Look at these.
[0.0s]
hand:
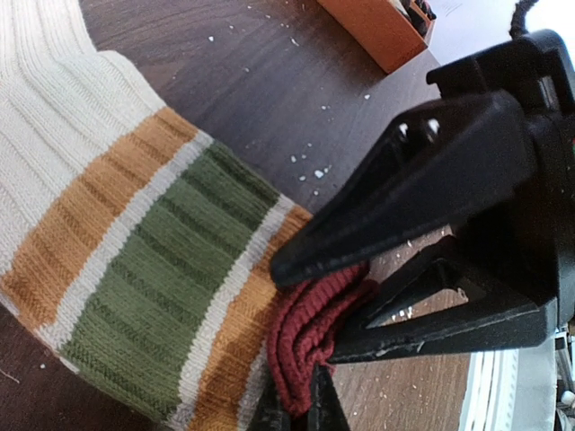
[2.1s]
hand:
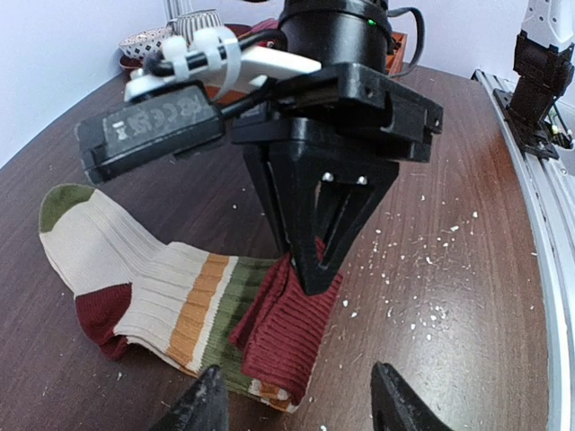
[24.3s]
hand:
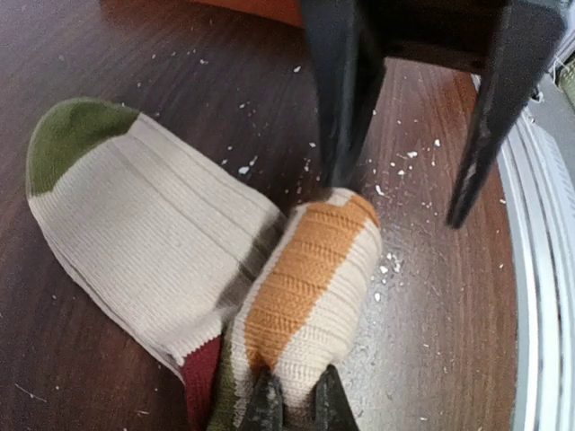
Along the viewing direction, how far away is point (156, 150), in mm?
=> 137 mm
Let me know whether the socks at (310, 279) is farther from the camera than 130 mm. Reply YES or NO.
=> NO
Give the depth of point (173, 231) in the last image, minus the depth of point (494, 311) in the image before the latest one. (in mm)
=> -62 mm
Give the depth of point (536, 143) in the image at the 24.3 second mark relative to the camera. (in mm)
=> 255 mm
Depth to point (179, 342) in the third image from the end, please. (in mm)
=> 76 mm
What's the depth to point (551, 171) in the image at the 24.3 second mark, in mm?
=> 237 mm
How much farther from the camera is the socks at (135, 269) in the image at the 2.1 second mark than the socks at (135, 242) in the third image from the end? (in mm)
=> 123 mm
